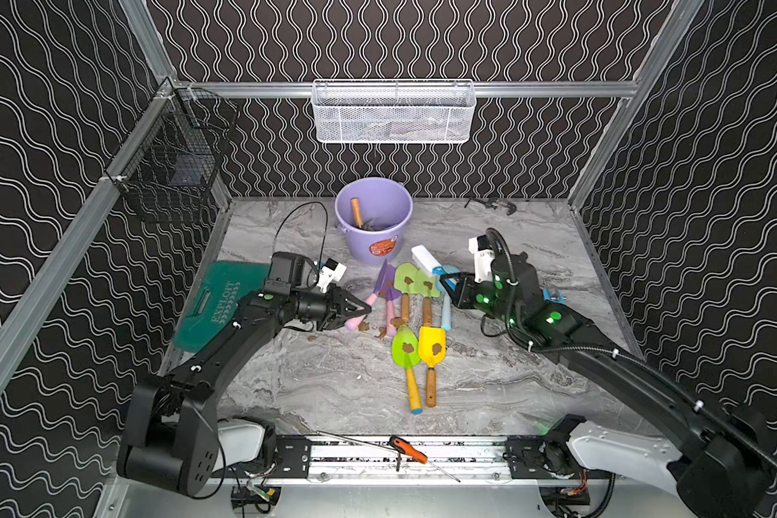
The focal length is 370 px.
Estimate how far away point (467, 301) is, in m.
0.70
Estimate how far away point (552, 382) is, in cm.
86.3
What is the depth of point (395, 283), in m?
1.01
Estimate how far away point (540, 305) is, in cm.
60.6
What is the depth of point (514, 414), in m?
0.82
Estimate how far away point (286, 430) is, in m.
0.80
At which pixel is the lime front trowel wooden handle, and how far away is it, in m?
(355, 207), 1.040 m
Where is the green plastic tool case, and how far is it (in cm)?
(218, 298), 94.0 cm
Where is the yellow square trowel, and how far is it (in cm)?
(431, 340), 91.5 cm
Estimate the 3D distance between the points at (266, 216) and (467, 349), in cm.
73.4
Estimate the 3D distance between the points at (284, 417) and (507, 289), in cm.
56.8
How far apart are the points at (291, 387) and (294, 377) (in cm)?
2.4
